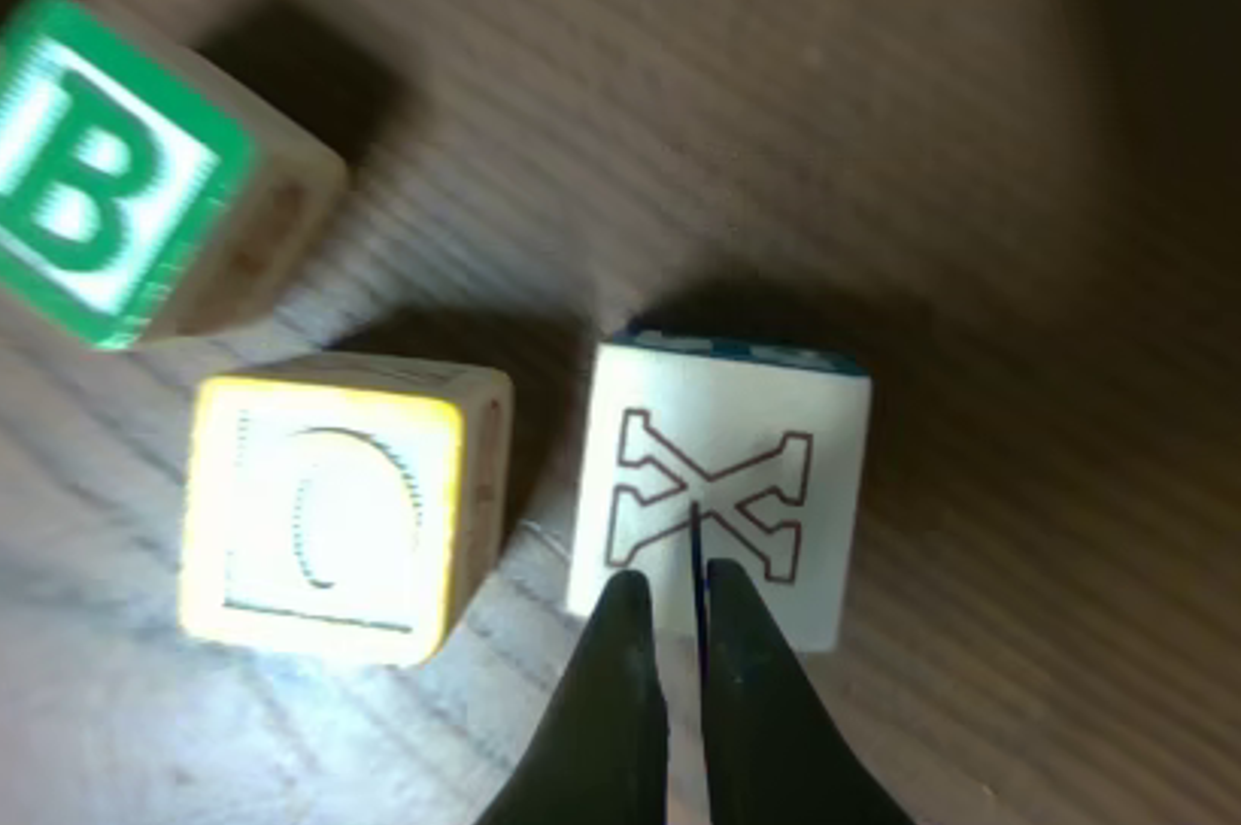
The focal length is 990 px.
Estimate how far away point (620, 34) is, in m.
0.135
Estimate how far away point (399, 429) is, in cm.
10.7
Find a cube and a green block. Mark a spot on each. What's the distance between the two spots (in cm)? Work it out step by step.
Cube: pixel (726, 420), depth ≈ 10.9 cm
Green block: pixel (86, 174), depth ≈ 10.7 cm
Difference in the image plane ≈ 7.5 cm
Depth difference = 10.9 - 10.7 = 0.2 cm
Distance = √(difference in the image plane² + depth difference²) = √(7.5² + 0.2²) = 7.5 cm
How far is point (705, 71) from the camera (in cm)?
13.4
